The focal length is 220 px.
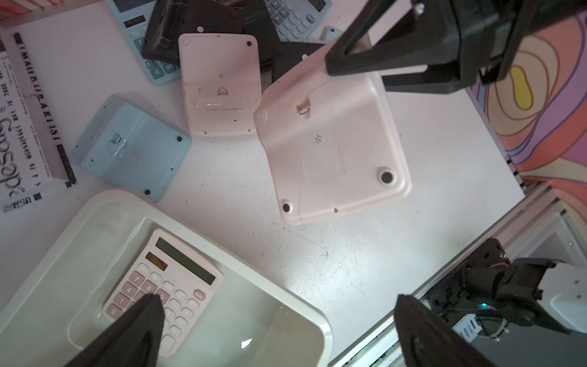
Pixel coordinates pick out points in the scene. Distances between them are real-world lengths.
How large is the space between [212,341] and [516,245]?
2.045ft

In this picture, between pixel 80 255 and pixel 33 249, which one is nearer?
pixel 80 255

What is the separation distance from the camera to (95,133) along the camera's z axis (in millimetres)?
329

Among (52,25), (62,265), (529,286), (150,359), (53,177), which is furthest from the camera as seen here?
(52,25)

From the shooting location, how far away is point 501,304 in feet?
1.175

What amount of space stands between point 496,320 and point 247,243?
0.502 metres

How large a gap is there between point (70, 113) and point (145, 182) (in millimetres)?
160

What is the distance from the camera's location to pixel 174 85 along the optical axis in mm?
386

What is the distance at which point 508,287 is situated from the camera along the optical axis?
0.339 metres

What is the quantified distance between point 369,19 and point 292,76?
7.9cm

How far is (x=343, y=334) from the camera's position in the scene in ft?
1.272

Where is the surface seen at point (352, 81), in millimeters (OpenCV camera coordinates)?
(44, -71, 167)

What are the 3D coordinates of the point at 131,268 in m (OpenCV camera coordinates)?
(-0.238, 0.117, 0.326)

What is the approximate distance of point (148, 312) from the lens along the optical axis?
78 mm

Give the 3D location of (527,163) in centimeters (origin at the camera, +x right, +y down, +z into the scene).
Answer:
(55.9, -4.5, 54.2)

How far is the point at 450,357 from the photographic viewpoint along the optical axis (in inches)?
2.61

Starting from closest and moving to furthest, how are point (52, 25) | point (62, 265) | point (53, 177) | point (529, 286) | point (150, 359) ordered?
point (150, 359)
point (62, 265)
point (53, 177)
point (529, 286)
point (52, 25)

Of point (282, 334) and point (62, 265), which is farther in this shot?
point (282, 334)

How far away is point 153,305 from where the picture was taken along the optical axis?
0.080 m

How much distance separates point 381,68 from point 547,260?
0.395 metres

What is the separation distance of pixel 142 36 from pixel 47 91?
0.165 meters

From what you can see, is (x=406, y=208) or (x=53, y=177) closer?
(x=53, y=177)

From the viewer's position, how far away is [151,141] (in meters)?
0.349
